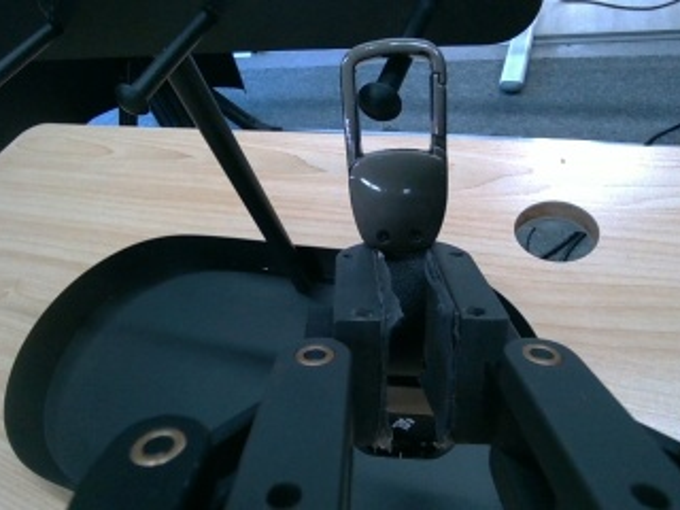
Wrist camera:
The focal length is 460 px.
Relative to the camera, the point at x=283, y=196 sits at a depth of 359 mm.
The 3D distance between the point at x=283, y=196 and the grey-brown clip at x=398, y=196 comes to 255 mm.
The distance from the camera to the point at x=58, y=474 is 243 mm.
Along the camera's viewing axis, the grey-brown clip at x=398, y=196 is 112 mm out.
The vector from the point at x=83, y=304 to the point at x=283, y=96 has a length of 1418 mm.
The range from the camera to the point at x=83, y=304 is 312 mm.
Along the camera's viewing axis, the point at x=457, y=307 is 83 mm out.
